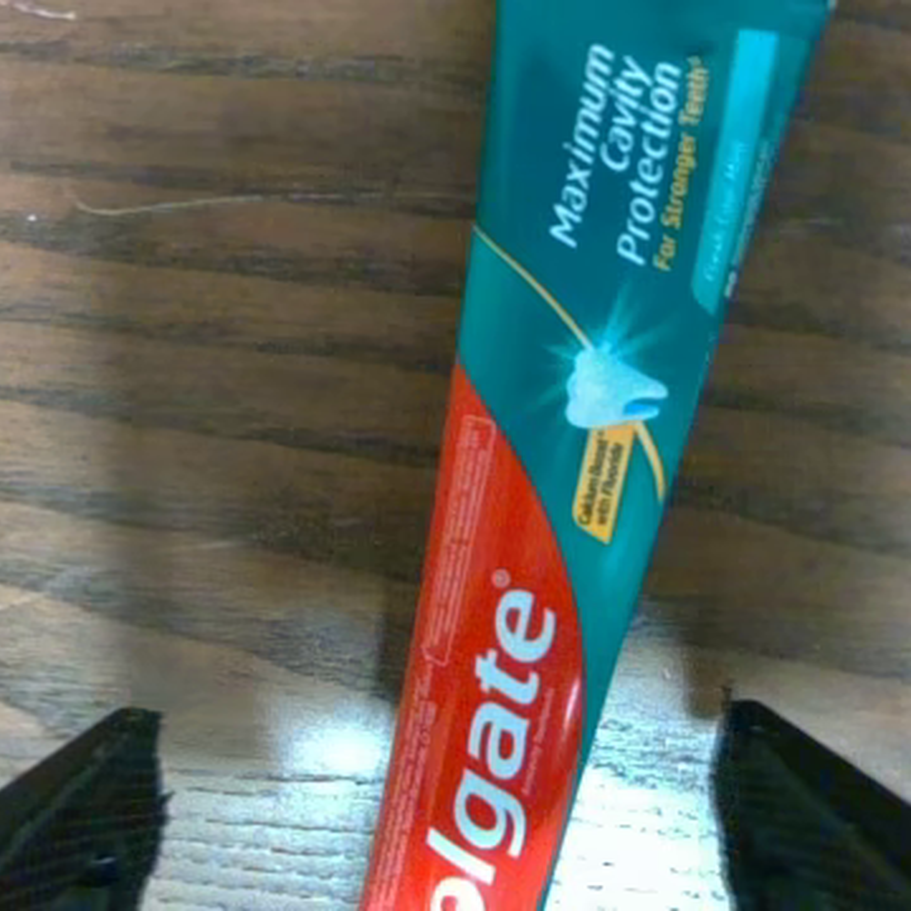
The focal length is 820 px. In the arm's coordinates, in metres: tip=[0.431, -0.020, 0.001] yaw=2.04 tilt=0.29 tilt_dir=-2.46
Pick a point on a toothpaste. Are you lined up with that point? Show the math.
Toothpaste: at (644, 92)
Where the gripper would land: (414, 748)
Error right in the image ~ 0.021 m
Error up in the image ~ 0.071 m
Image right, in the arm's axes = (cos(yaw), sin(yaw)) = (cos(2.04), sin(2.04)) = (-0.452, 0.892)
Image up, in the arm's axes = (-sin(yaw), cos(yaw)) = (-0.892, -0.452)
Move = error right * image right + error up * image up = 0.021 * (-0.452, 0.892) + 0.071 * (-0.892, -0.452) = (-0.073, -0.013) m
Target = tip + move = (0.431, -0.020) + (-0.073, -0.013) = (0.358, -0.033) m
Distance to move = sqrt((-0.073)**2 + (-0.013)**2) = 0.074 m
Lined up (within 0.02 m)? 0.074 >= 0.02, so no
